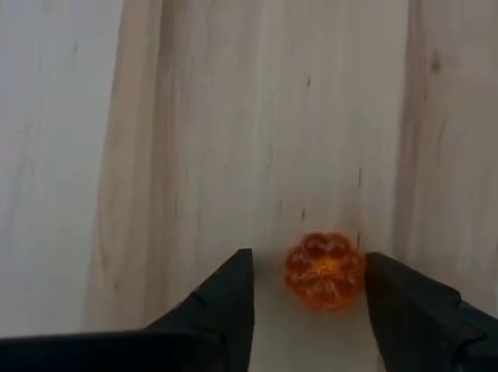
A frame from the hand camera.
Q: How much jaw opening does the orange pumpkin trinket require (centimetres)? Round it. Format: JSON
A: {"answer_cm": 2}
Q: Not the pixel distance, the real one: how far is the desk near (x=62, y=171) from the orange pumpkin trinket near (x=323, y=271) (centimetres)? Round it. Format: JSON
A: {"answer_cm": 9}
